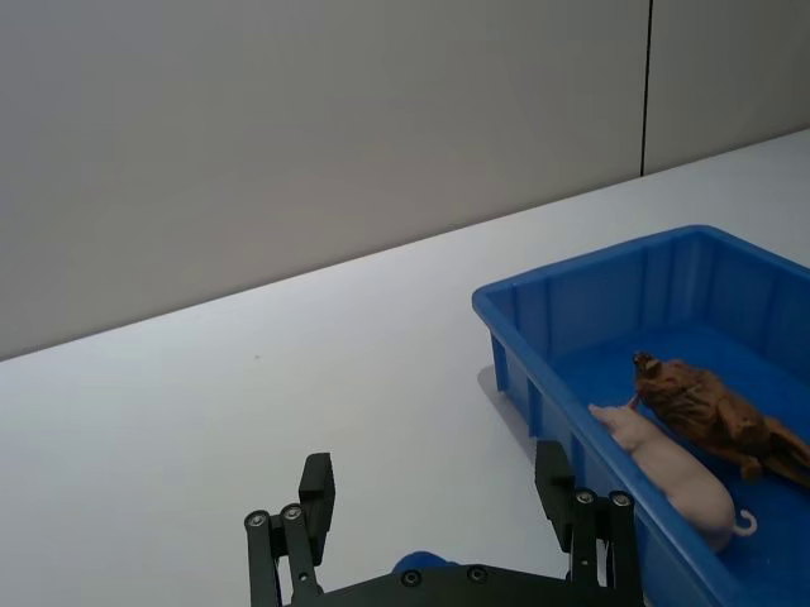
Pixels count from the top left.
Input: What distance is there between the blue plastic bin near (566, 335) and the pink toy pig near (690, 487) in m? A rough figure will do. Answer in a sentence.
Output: As the crow flies, the blue plastic bin near (566, 335) to the pink toy pig near (690, 487) is 0.13 m.
